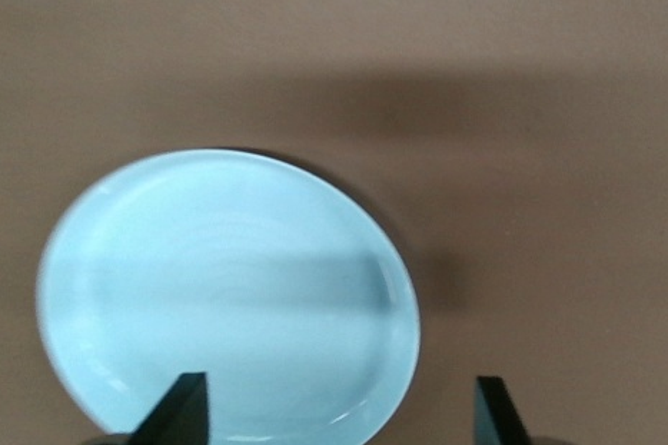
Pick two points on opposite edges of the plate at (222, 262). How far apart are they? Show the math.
Physical size: about 18.9 cm
Edge pixels: (55, 228), (404, 395)
Size in the image = sqrt((404 - 55)^2 + (395 - 228)^2) = 387 px
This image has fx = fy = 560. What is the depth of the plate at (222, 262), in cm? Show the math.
Distance = focal length * physical size / size in the image = 560 * 18.9 / 387 = 27.3 cm
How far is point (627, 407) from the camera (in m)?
0.29
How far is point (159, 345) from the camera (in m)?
0.29
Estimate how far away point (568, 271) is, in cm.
26.9
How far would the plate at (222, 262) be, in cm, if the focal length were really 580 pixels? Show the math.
Distance = focal length * physical size / size in the image = 580 * 18.9 / 387 = 28.3 cm
